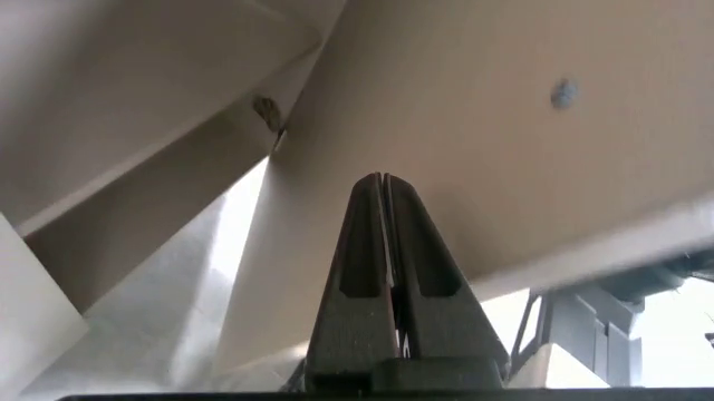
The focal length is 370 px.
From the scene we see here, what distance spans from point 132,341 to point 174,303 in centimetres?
8.3

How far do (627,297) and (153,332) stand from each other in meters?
0.698

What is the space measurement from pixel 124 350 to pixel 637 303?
73.4 cm

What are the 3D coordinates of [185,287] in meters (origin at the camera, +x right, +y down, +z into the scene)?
(-0.305, 0.148, 0.649)

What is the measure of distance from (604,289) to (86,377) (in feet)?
2.404

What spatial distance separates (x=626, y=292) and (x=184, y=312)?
670 millimetres

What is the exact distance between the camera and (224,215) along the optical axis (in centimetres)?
73.2

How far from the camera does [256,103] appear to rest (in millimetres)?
629

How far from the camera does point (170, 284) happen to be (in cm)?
63.8

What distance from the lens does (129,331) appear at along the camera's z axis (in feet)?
1.904

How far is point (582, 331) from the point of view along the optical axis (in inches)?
17.96

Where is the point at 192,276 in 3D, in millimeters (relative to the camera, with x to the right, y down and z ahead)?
(-299, 131, 663)

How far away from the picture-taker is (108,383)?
540 mm

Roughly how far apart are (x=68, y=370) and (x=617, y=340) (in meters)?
0.757

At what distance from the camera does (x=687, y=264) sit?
0.397 m

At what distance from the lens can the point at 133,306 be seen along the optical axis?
59.6cm

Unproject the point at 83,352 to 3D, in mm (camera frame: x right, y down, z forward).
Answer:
(-410, 221, 541)

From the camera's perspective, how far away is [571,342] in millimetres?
447
